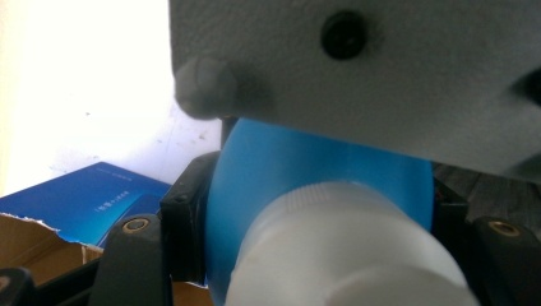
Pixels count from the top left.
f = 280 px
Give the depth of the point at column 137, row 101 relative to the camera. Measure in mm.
Approximately 361 millimetres.
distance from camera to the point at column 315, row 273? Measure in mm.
Approximately 46 millimetres.
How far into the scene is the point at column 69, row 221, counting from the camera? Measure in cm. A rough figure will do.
Approximately 24 centimetres.
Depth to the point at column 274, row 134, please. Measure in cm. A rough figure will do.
Approximately 8 centimetres.
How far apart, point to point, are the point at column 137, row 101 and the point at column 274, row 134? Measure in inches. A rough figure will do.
Approximately 13 inches.
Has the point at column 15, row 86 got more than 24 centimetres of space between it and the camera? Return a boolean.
True
